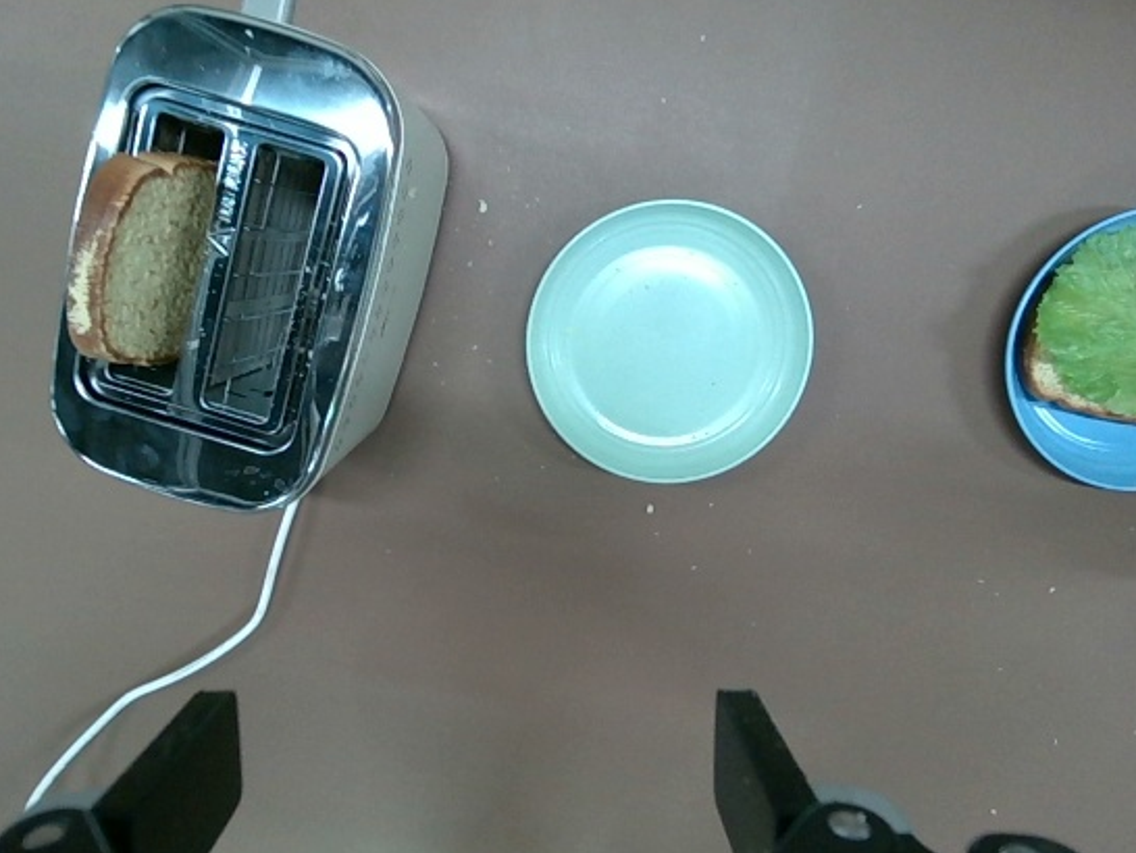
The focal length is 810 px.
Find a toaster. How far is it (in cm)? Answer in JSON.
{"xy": [381, 229], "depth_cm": 40.3}
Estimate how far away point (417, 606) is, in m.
0.63
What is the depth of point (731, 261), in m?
0.56
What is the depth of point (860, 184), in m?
0.56
